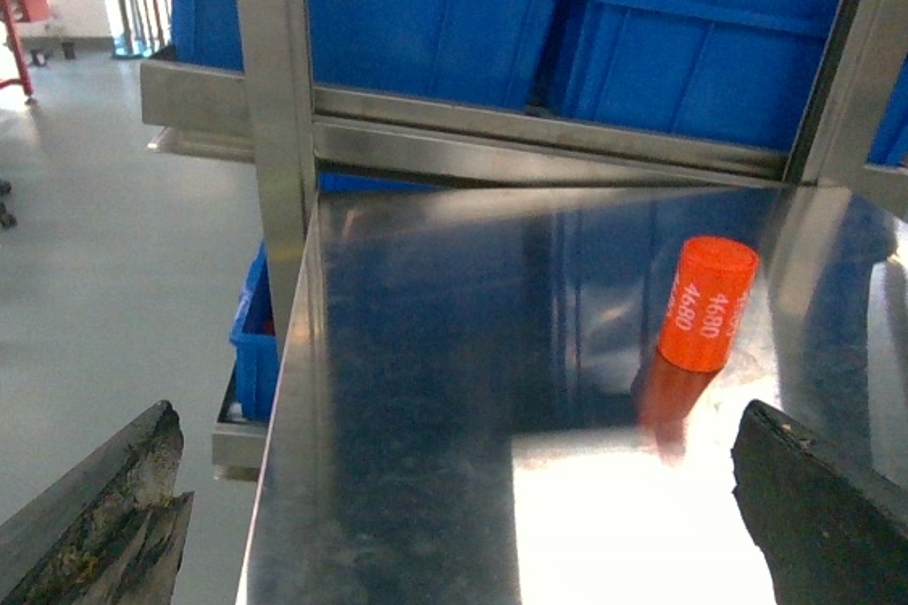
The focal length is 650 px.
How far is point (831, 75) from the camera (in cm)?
69.5
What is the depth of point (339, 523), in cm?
33.4
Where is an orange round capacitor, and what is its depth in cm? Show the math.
Location: (716, 271)
Endpoints: (688, 368), (725, 239)
Apparent size = √((725 − 688)² + (368 − 239)²) = 134 px
True size ≈ 9.1 cm
Depth = focal length × true size / apparent size = 650 × 9.1 / 134 = 44.1 cm
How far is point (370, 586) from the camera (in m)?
0.302
